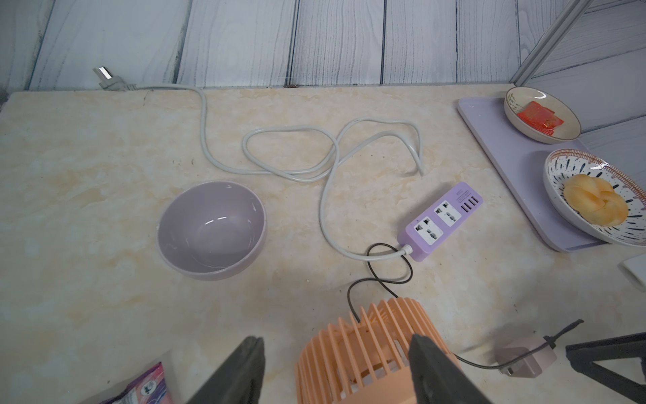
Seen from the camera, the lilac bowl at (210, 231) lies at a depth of 29.8 cm.
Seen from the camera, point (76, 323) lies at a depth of 23.3 cm.
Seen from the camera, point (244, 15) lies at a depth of 40.2 cm.
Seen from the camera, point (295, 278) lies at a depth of 29.1 cm.
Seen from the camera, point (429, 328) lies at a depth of 17.6 cm.
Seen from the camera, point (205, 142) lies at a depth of 37.7 cm.
